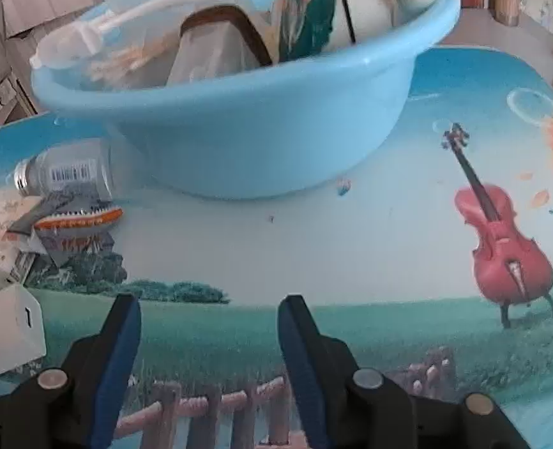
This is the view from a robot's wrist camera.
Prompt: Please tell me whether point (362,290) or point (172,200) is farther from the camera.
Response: point (172,200)

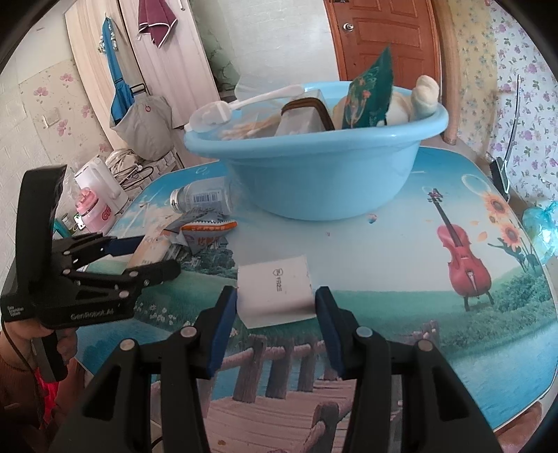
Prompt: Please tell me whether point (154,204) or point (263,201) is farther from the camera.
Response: point (154,204)

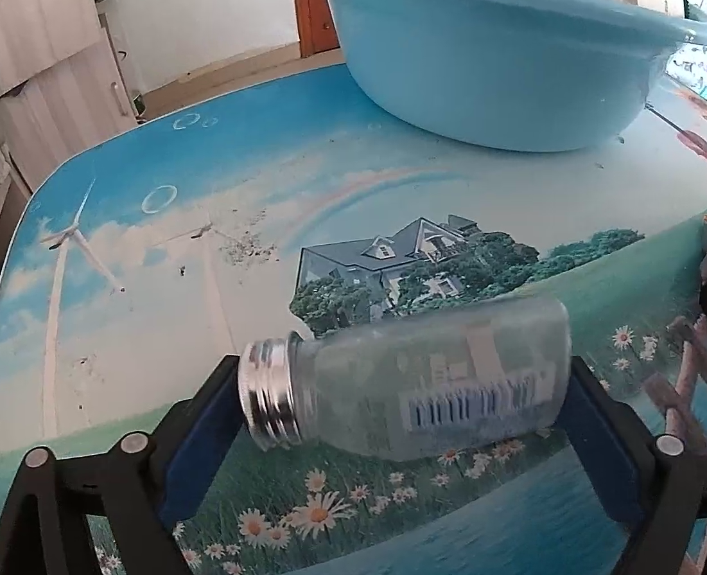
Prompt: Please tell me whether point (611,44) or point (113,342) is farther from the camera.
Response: point (113,342)

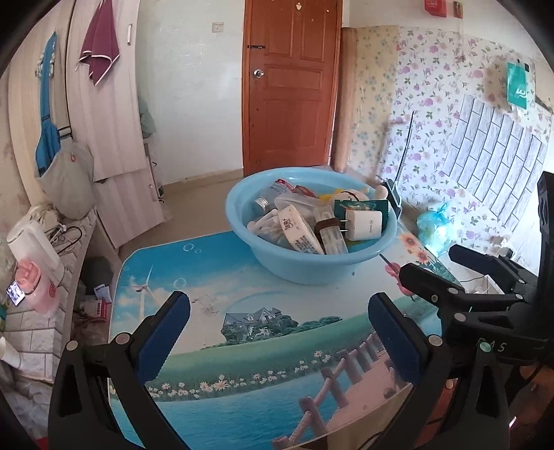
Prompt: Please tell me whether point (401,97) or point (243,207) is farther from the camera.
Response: point (401,97)

